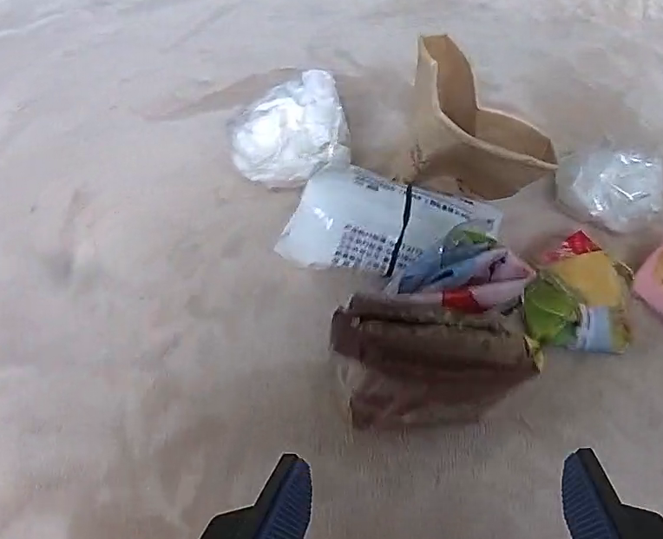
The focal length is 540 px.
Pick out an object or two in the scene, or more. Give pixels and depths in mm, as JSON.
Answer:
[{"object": "pink plush blanket", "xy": [3, 292], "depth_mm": 211}, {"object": "crumpled dark brown foil wrapper", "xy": [430, 363], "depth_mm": 136}]

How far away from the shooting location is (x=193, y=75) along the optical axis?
1.092ft

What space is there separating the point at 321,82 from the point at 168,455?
168mm

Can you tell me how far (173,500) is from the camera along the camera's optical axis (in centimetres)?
15.5

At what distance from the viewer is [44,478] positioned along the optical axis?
15.6cm

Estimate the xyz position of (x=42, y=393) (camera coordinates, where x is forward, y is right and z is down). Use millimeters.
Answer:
(179, -111, 42)

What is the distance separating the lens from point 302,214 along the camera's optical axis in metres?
0.192

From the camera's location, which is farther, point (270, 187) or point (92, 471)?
point (270, 187)

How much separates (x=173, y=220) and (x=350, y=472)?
141 mm

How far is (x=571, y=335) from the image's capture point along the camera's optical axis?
0.623 feet

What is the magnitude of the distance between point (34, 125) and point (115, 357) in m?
0.201

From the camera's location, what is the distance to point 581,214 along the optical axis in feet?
0.827

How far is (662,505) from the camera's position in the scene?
0.151 meters

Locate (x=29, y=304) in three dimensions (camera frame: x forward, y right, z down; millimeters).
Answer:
(207, -133, 11)

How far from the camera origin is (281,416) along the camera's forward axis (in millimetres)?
176

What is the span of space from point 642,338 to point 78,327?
239 millimetres

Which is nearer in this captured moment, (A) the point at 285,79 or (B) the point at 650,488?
(B) the point at 650,488
